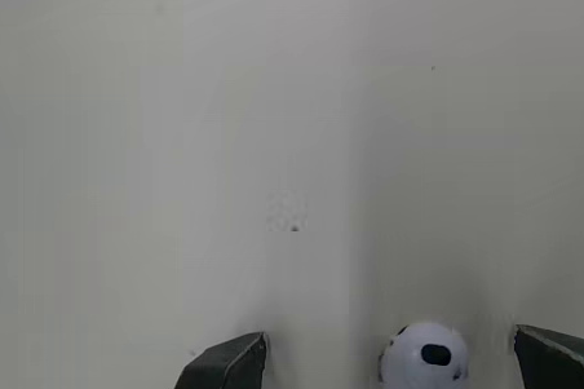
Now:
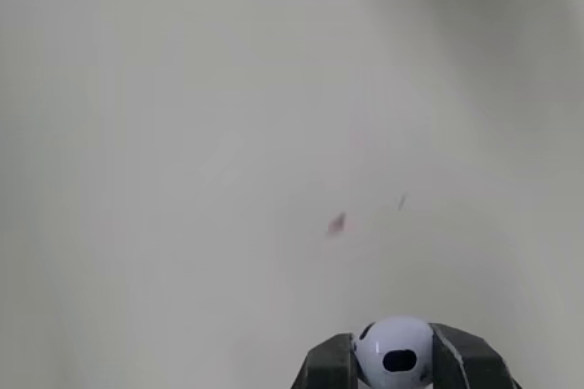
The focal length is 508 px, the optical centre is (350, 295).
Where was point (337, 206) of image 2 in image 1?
out of view
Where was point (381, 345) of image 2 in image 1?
moved
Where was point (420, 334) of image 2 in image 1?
moved
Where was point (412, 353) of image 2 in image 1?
moved
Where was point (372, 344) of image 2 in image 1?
moved
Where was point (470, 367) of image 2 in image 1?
on the gripper
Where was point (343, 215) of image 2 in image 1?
out of view
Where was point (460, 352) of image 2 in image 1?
on the gripper
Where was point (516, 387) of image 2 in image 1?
on the gripper
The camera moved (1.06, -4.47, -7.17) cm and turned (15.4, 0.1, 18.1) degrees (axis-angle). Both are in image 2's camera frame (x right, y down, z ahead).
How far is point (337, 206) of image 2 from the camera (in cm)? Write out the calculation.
Same point in image 1: out of view, so can't triangulate
Depth by eye ≈ 17.0 cm
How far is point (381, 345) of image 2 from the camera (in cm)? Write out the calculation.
Same point in image 1: it moved, so can't triangulate
Depth by eye ≈ 9.4 cm
